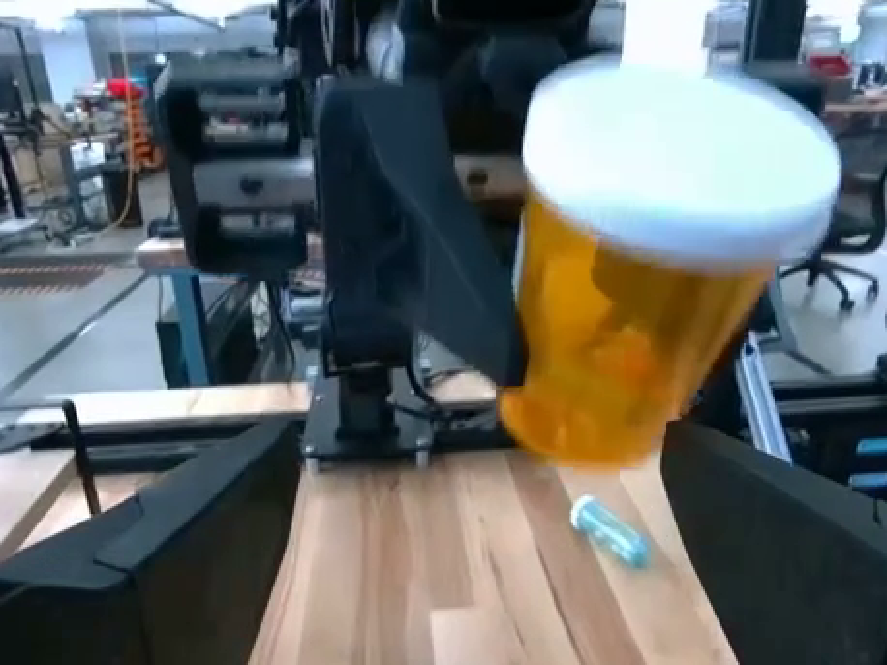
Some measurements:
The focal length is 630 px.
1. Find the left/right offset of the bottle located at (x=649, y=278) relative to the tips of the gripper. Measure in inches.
Right 0.8 in
